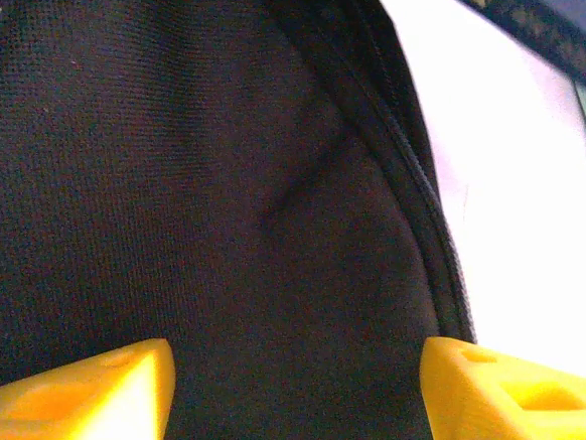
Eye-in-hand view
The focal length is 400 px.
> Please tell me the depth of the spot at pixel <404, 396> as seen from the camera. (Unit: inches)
5.2 inches
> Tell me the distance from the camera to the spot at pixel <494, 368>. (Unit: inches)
2.9 inches
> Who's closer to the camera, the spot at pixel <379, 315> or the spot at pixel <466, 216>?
the spot at pixel <379, 315>
